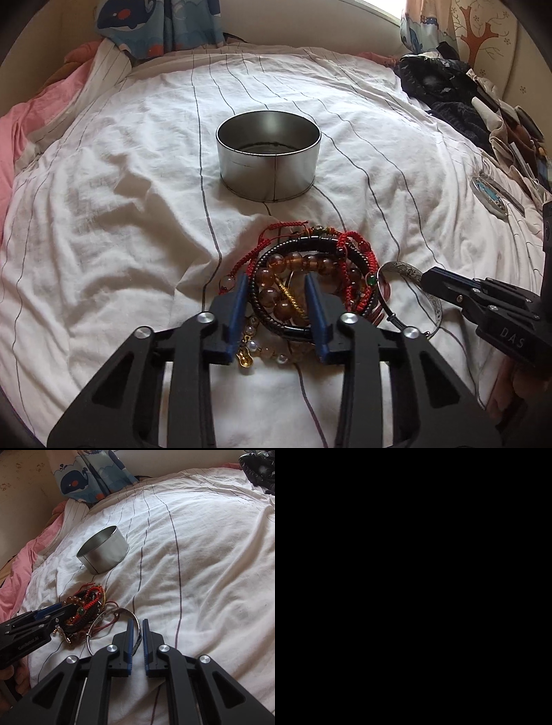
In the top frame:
Find the true width of the open round tin @ [269, 155]. (in millimetres) Digits only. 88
Camera distance of the open round tin @ [269, 155] in millimetres? Digits only. 155
